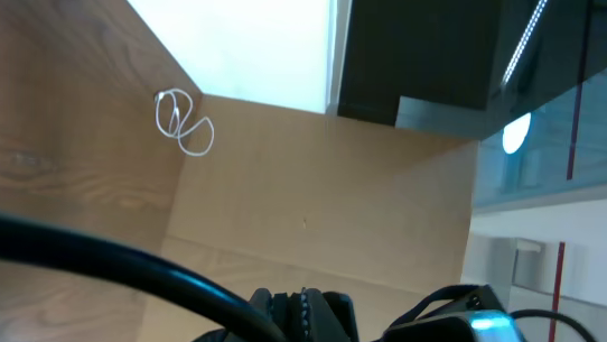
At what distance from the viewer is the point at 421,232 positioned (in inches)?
36.99

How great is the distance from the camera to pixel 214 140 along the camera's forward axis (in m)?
1.014

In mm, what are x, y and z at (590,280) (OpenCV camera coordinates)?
(1941, 743, 2503)

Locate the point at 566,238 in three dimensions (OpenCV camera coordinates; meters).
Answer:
(1.747, 0.449, 2.467)

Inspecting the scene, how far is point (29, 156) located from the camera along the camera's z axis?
1.568 feet

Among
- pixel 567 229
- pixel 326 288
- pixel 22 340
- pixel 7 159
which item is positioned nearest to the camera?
pixel 7 159

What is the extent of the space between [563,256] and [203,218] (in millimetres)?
2893

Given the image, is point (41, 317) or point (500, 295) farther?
point (500, 295)

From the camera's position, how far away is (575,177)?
1.527 m

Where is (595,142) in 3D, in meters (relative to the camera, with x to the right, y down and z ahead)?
(1.389, -0.133, 1.782)

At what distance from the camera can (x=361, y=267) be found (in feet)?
3.064

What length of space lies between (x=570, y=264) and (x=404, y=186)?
97.92 inches

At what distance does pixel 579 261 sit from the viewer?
2.617 metres

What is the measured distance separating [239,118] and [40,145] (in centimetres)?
57.5

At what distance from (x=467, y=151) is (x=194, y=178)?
0.733 meters

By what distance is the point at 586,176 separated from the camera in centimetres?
142.8

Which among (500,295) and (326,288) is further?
(500,295)

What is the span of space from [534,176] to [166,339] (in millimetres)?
2093

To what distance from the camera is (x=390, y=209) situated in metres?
0.955

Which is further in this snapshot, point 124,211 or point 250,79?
point 250,79

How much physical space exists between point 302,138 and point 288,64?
0.869 feet

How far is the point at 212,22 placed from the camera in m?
0.663

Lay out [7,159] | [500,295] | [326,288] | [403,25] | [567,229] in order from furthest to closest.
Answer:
[500,295]
[567,229]
[326,288]
[403,25]
[7,159]
